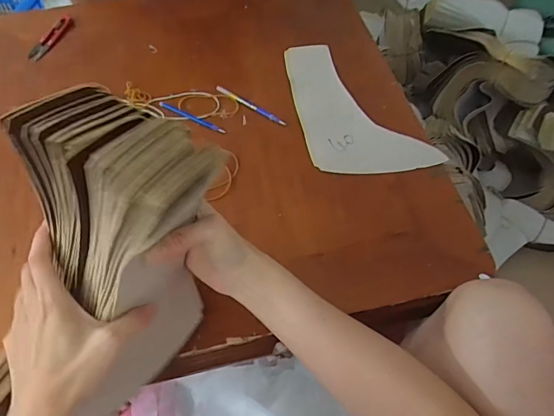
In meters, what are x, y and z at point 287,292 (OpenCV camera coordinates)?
(0.009, 0.071, 0.354)

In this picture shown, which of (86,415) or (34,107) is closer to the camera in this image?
(34,107)

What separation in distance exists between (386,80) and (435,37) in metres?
0.527

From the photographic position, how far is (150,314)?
0.348 meters

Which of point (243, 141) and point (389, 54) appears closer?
point (243, 141)

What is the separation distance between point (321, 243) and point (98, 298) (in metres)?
0.256

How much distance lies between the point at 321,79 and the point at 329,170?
16.0cm

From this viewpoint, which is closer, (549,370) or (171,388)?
(549,370)

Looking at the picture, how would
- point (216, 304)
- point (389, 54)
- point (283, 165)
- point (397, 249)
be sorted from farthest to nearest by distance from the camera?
1. point (389, 54)
2. point (283, 165)
3. point (397, 249)
4. point (216, 304)

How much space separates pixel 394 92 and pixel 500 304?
1.159 ft

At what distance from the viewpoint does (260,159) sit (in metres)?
0.561

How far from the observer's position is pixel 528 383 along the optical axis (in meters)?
0.347

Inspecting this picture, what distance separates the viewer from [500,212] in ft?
3.035

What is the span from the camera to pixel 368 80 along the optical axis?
64.1 cm

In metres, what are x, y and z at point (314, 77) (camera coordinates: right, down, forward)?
(0.056, -0.194, 0.632)

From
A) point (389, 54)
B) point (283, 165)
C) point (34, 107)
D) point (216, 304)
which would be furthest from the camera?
point (389, 54)

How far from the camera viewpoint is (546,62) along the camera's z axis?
33.41 inches

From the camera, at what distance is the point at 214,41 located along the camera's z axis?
68.5 cm

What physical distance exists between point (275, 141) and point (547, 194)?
739 mm

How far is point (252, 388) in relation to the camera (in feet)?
2.104

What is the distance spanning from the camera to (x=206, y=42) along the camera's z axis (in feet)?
2.247

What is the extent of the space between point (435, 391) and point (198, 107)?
467 millimetres

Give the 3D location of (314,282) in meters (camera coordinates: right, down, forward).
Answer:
(0.042, 0.084, 0.472)
